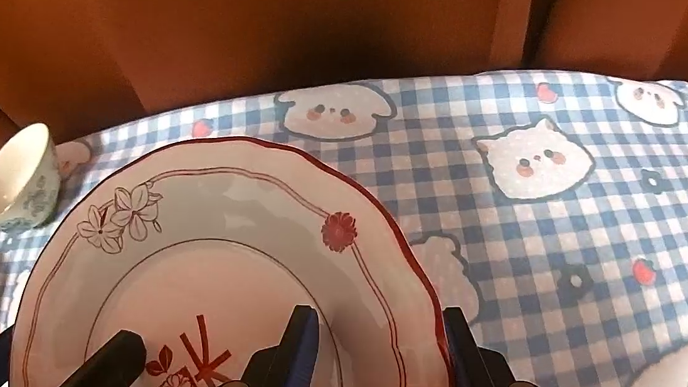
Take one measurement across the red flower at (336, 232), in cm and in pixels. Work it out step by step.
Actual size ≈ 1.2 cm
Edges: (325, 244), (352, 217)
Apparent size = √((352 − 325)² + (244 − 217)²) = 38 px
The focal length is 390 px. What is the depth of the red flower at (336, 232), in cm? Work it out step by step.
Distance from the camera = focal length × actual size ÷ apparent size = 390 × 1.2 ÷ 38 = 12.3 cm
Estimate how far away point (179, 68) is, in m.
0.321
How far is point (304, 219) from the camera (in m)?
0.125
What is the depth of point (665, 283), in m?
0.237
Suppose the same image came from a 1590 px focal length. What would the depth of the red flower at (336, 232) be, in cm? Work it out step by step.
Distance from the camera = focal length × actual size ÷ apparent size = 1590 × 1.2 ÷ 38 = 50.2 cm
